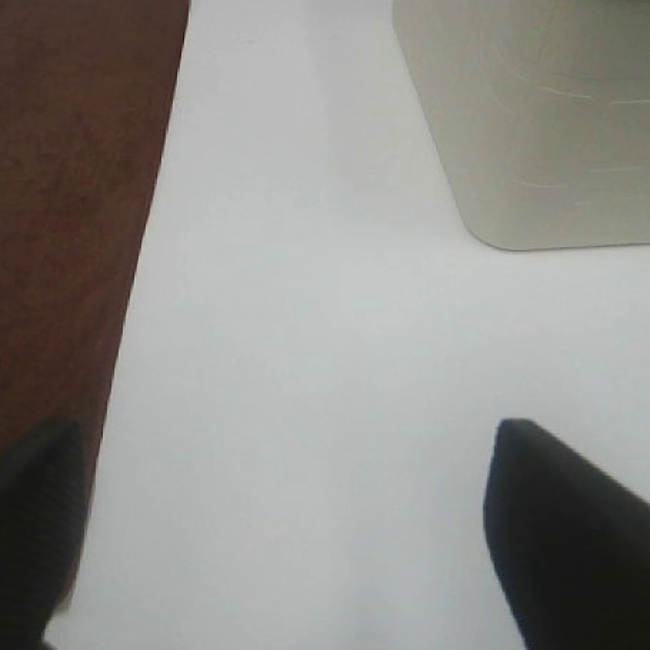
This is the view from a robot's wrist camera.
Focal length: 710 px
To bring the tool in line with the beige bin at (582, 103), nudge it right.
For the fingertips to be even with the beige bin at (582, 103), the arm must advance 28.7 centimetres.
